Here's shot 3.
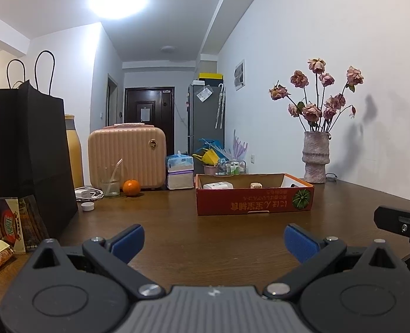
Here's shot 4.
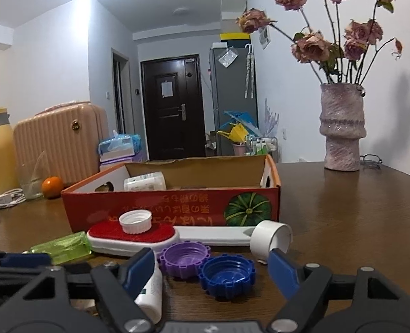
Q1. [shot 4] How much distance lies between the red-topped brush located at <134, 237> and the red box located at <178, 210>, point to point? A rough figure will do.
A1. Approx. 7 cm

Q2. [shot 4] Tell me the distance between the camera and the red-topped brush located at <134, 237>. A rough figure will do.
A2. Approx. 28 cm

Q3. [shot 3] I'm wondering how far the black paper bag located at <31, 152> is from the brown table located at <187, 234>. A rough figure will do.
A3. Approx. 35 cm

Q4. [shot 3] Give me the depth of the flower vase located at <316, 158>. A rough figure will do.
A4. Approx. 89 cm

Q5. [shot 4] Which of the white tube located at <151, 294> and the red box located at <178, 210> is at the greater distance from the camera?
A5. The red box

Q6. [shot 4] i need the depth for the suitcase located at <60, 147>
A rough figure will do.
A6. Approx. 62 cm

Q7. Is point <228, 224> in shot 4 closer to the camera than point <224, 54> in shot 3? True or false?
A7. True

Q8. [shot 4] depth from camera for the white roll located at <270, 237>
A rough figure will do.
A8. Approx. 23 cm

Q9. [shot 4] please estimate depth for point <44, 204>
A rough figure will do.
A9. Approx. 54 cm

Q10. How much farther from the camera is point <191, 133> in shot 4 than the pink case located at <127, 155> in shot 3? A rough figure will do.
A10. 406 cm

